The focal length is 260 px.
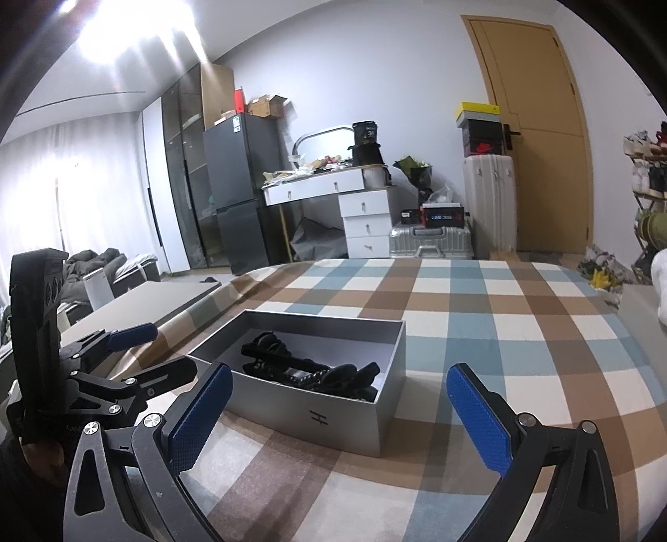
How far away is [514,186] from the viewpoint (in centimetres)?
117.7

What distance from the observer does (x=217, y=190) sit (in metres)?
1.961

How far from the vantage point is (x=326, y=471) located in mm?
154

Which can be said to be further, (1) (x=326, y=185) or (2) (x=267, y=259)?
(2) (x=267, y=259)

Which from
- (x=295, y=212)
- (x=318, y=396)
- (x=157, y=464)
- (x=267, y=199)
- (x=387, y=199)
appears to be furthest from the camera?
(x=295, y=212)

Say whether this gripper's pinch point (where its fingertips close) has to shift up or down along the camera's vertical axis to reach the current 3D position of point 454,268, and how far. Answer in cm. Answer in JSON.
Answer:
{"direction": "up", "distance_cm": 8.0}

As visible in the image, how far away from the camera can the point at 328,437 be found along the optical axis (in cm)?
16.9

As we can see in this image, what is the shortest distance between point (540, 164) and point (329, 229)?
1900 mm

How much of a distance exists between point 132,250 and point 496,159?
12.120 feet

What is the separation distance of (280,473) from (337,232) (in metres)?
2.057

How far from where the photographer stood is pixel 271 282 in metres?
0.543

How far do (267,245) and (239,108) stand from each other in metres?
1.397

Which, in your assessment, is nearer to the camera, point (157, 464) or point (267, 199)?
point (157, 464)

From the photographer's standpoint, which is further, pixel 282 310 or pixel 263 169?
pixel 263 169

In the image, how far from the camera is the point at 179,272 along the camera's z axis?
9.085ft

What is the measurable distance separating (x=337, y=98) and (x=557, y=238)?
2.187m

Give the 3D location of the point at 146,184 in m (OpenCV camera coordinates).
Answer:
(-2.408, -1.306, 2.314)

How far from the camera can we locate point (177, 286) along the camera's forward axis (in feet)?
1.678

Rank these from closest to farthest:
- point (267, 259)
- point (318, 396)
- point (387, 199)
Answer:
1. point (318, 396)
2. point (387, 199)
3. point (267, 259)

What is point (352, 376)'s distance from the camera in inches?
7.52

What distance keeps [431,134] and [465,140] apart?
32.4 centimetres

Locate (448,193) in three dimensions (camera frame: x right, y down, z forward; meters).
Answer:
(0.701, -0.625, 1.486)

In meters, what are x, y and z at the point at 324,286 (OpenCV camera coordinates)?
(-0.032, -0.007, 0.498)

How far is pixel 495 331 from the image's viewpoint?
27.3 cm

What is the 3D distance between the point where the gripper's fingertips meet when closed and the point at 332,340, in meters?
0.131

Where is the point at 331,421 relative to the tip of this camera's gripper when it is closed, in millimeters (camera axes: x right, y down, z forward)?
(-8, 54, 31)

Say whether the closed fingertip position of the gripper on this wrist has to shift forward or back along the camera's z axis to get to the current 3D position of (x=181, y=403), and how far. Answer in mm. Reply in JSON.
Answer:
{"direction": "back", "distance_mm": 57}
